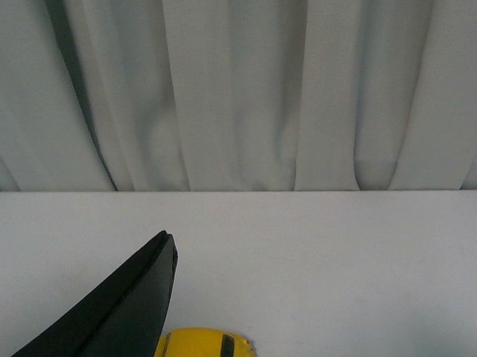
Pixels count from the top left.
Relative to the hand, does the yellow beetle toy near (203, 352) fall on the left or right? left
Quick check: fingertips to the yellow beetle toy near (203, 352), along the approach axis, how far, in cm? 11.0
